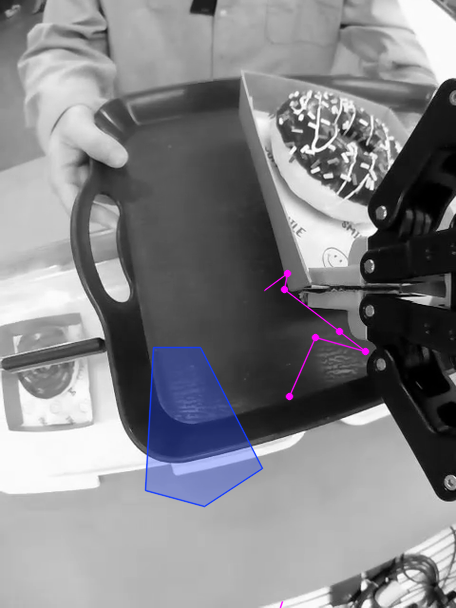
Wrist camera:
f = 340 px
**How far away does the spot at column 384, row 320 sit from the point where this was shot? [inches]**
3.7

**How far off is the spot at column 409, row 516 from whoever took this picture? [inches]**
15.5

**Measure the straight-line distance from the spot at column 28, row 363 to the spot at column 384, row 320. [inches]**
10.1

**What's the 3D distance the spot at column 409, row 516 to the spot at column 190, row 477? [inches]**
13.0

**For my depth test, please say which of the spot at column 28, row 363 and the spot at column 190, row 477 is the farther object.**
spot at column 190, row 477

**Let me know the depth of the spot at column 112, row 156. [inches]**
8.8

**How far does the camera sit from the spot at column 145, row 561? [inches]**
14.0

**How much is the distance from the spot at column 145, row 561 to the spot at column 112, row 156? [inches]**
18.8

